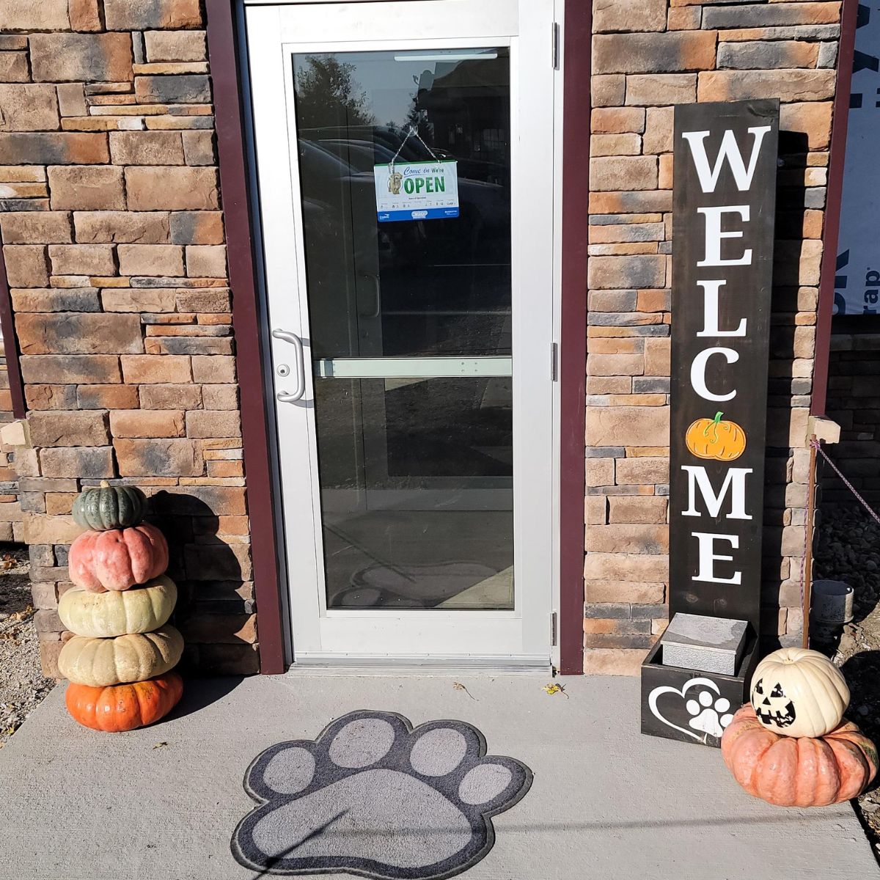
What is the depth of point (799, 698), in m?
2.689
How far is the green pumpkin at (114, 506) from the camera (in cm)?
321.3
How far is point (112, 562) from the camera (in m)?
3.164
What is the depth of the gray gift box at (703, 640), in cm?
303.9
